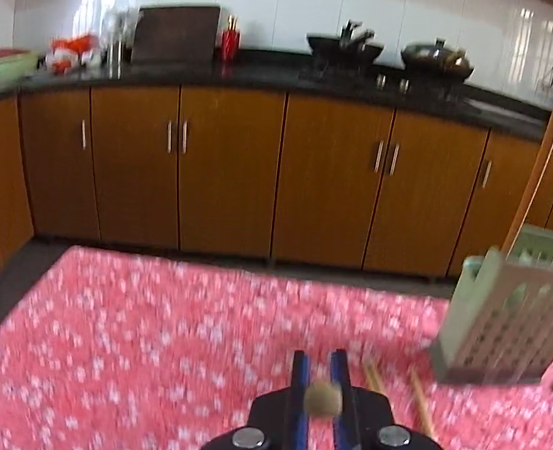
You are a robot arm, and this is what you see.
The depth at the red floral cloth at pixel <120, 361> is 307 mm.
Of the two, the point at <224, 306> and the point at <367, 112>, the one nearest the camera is the point at <224, 306>.
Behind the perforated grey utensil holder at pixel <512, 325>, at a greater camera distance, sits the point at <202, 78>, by 998 mm.
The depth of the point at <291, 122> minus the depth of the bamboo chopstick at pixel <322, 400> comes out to 1203 mm.
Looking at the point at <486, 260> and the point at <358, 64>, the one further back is the point at <358, 64>.
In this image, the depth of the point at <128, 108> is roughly 1322 mm.
